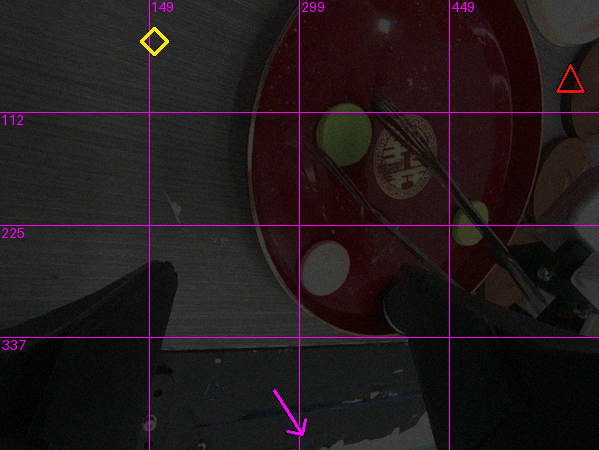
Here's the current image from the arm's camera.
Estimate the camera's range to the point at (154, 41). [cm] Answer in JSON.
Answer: {"estimate_cm": 22.1}
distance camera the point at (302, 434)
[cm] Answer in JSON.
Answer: {"estimate_cm": 34.4}
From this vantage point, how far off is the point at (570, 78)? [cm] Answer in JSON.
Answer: {"estimate_cm": 41.1}
